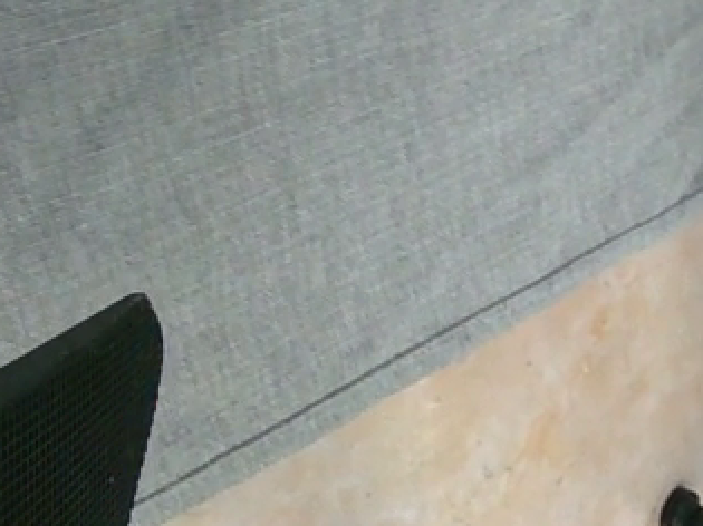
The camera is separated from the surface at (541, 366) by 345 millimeters.
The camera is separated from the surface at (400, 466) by 308 millimeters.
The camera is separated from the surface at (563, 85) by 312 millimeters.
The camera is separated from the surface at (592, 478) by 388 millimeters.
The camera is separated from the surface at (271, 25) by 234 millimeters.
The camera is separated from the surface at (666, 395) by 412 millimeters.
